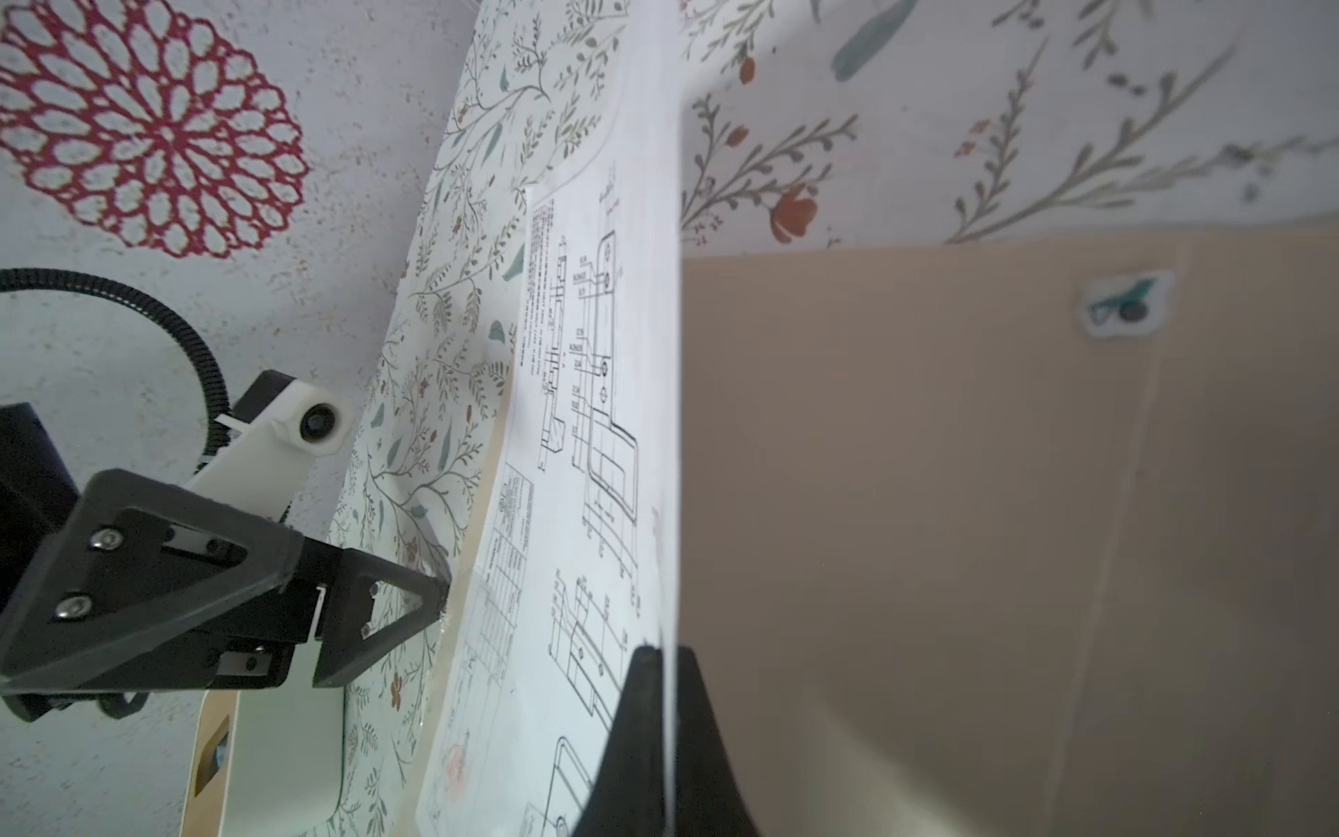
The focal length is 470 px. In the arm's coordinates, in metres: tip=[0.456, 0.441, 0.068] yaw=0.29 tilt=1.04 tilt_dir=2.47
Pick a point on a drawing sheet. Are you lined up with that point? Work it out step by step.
Drawing sheet: at (579, 434)
Spot straight below the gripper: (768, 651)
Gap right in the picture ≈ -0.080 m
Gap up in the picture ≈ 0.069 m
Picture right, in the arm's axes = (cos(yaw), sin(yaw)) = (cos(0.29), sin(0.29)) = (0.958, 0.286)
Picture up, in the arm's axes = (-sin(yaw), cos(yaw)) = (-0.286, 0.958)
Move = gap right × picture right + gap up × picture up = -0.080 × (0.958, 0.286) + 0.069 × (-0.286, 0.958) = (-0.096, 0.043) m
Goal = tip + move = (0.456, 0.441) + (-0.096, 0.043) = (0.360, 0.484) m
Distance to move = √((-0.096)² + 0.043²) = 0.105 m
Lined up (within 0.02 m)? 0.105 ≥ 0.02, so no
